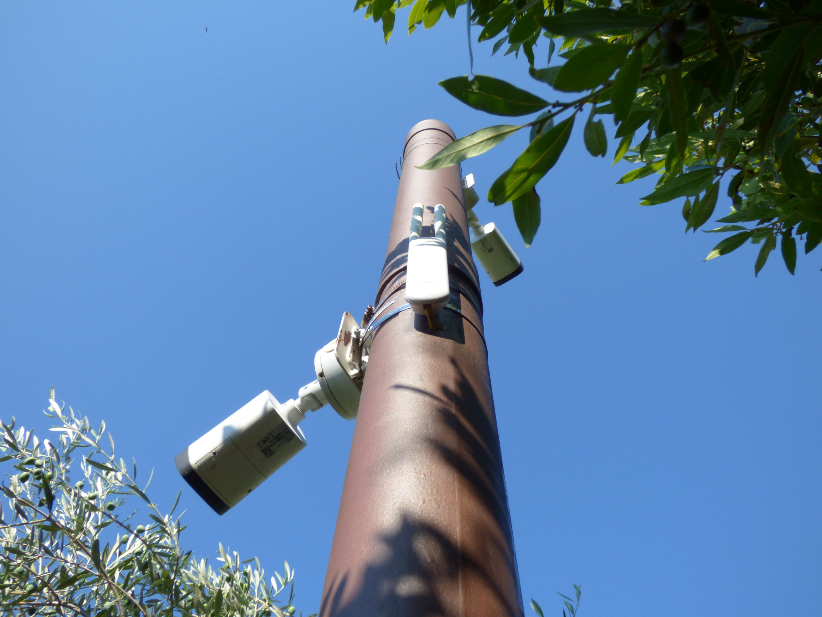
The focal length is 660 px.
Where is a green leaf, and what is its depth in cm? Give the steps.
Pixel: (596, 21)
Opposite edges: (542, 24), (658, 19)
Apparent size = √((658 - 542)² + (24 - 19)²) = 116 px
Physical size ≈ 7.2 cm
Distance = focal length · physical size / apparent size = 660 · 7.2 / 116 = 41.0 cm
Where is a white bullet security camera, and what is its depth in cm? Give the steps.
Pixel: (273, 426)
Opposite edges: (196, 490), (362, 350)
Apparent size = √((362 - 196)² + (490 - 350)²) = 217 px
Physical size ≈ 25.2 cm
Distance = focal length · physical size / apparent size = 660 · 25.2 / 217 = 76.6 cm
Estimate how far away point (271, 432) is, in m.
0.777
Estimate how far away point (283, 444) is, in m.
0.784
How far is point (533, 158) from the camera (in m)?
0.456
